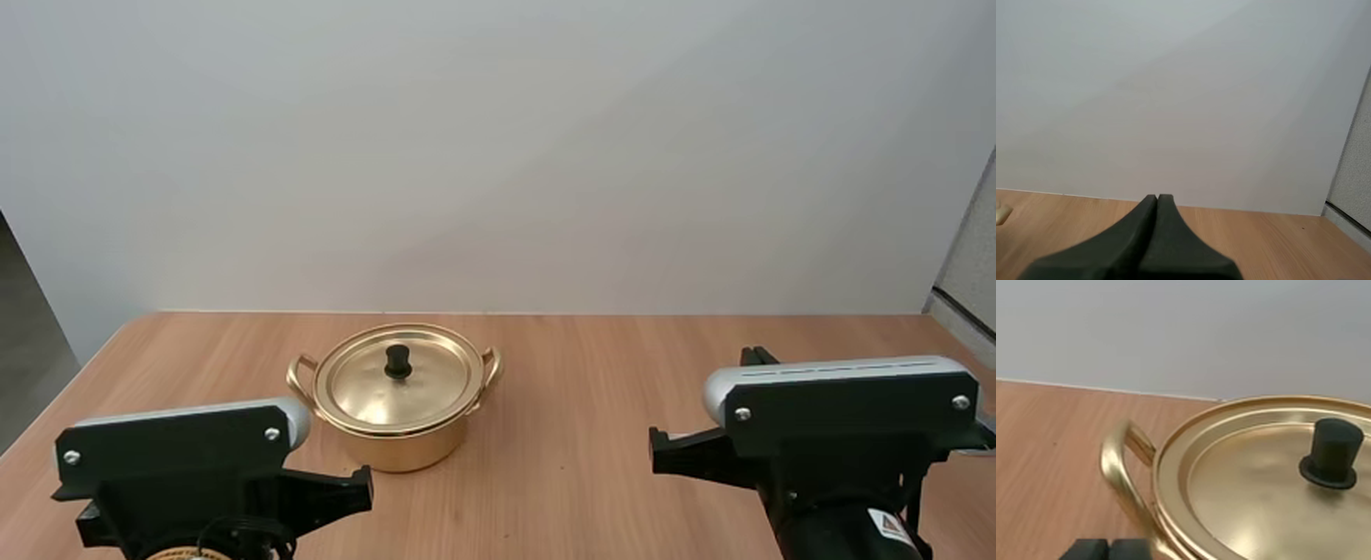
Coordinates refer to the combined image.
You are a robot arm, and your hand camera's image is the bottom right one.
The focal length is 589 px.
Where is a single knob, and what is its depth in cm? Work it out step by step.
Position in the image: (1331, 450)
Edge pixels: (1325, 486), (1339, 418)
Apparent size = √((1339 - 1325)² + (486 - 418)²) = 69 px
Actual size ≈ 3.1 cm
Depth = focal length × actual size / apparent size = 589 × 3.1 / 69 = 26.5 cm
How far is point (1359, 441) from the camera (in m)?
0.257
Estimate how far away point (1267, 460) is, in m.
0.283
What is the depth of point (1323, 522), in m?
0.245
